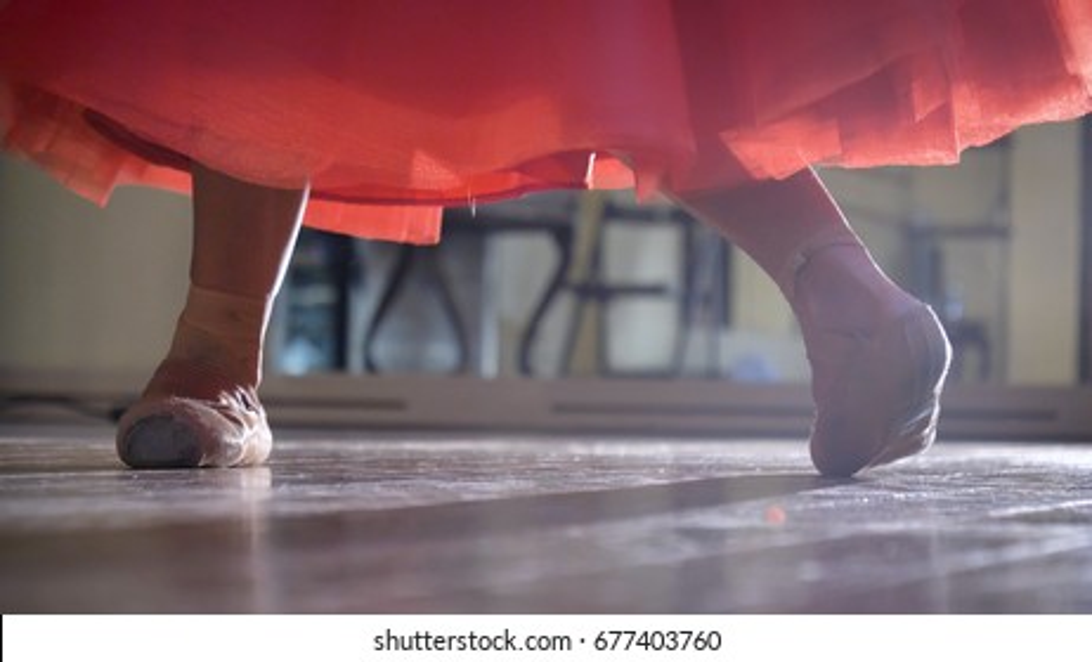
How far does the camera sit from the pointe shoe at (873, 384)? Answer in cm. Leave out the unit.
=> 175.4
